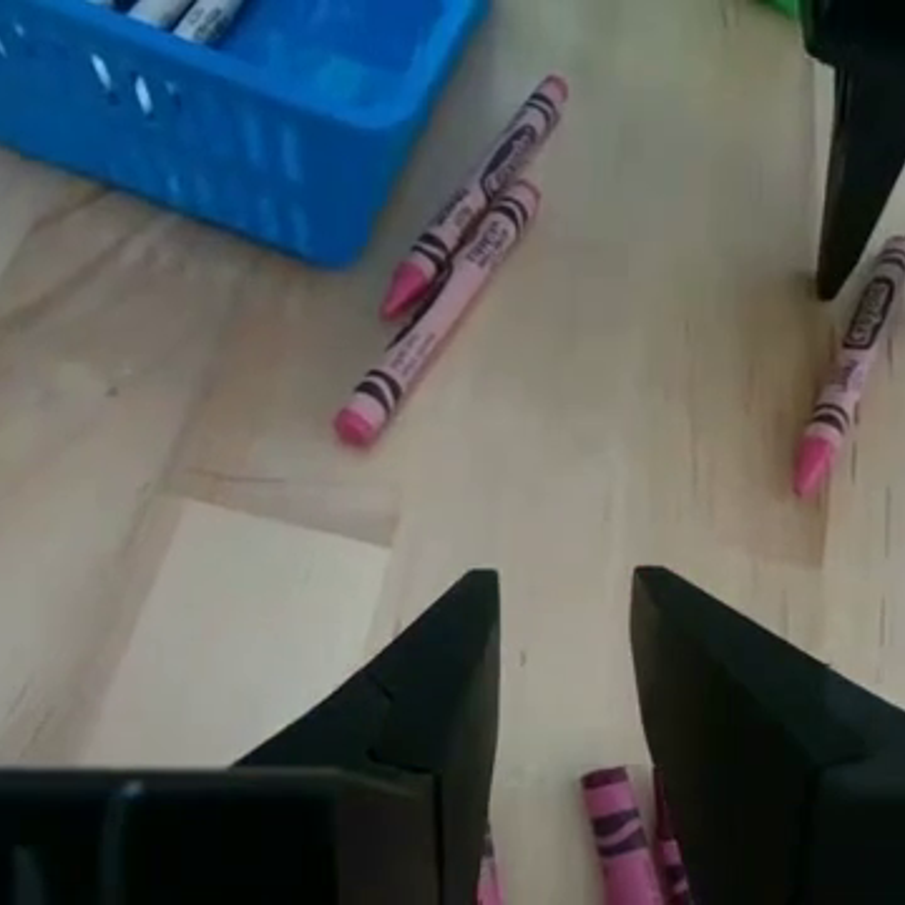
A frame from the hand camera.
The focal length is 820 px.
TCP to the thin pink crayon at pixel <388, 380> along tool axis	67 mm.
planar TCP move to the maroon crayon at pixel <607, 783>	Right 8 mm and down 48 mm.
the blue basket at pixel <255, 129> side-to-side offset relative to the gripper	Left 55 mm.
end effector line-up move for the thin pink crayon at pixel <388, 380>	Left 34 mm and up 11 mm.
